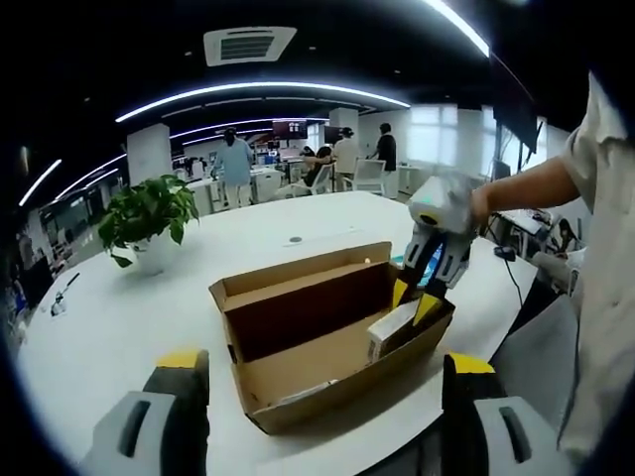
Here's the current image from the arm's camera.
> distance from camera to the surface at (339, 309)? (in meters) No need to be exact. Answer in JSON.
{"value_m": 0.35}
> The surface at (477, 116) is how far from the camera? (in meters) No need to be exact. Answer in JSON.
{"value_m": 2.76}
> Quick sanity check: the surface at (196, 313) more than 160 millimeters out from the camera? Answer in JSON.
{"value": true}
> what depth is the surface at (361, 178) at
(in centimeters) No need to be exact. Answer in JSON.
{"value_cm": 273}
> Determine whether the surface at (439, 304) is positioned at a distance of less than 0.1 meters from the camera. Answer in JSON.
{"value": false}
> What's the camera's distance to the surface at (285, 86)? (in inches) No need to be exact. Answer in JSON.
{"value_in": 131}
